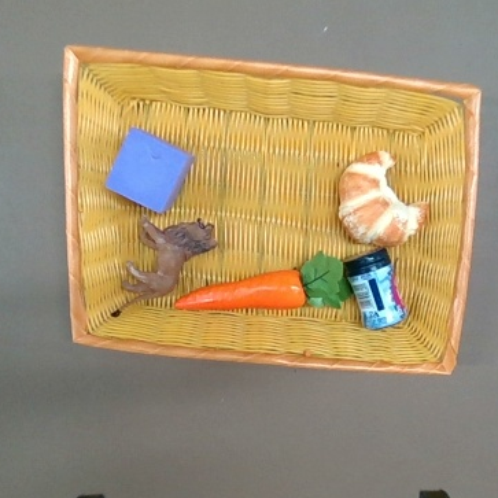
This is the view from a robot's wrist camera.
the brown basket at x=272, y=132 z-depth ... 56 cm.
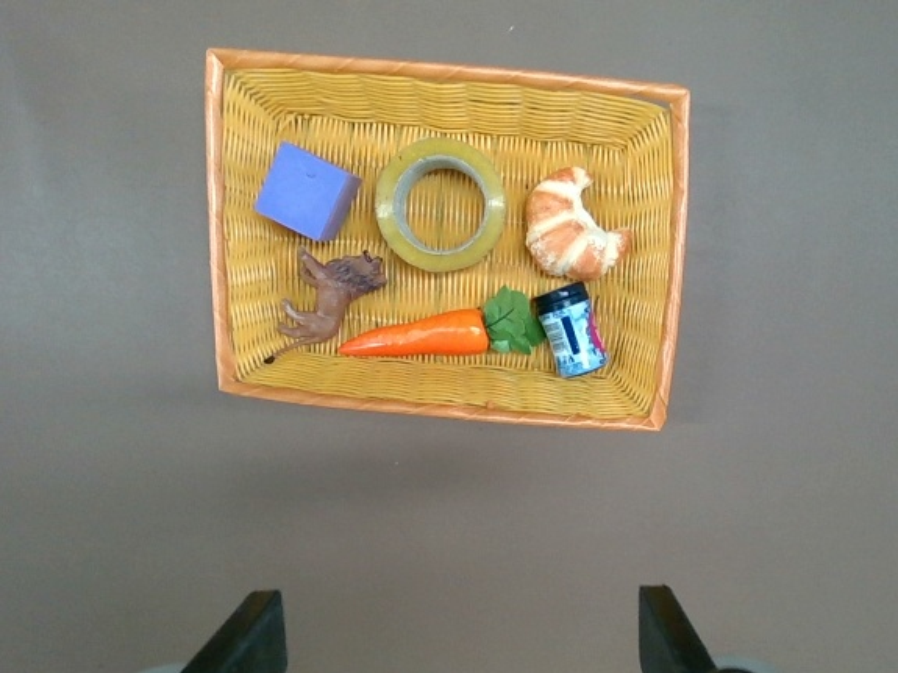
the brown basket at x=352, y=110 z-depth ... 53 cm.
